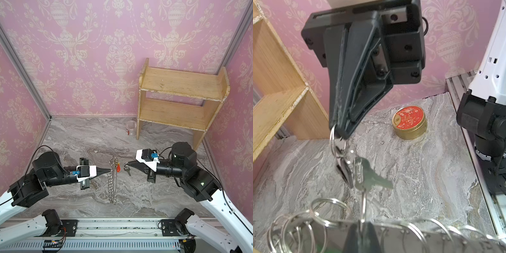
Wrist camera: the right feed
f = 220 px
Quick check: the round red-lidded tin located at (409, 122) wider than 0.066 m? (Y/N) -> Y
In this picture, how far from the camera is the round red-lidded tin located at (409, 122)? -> Around 0.628 m
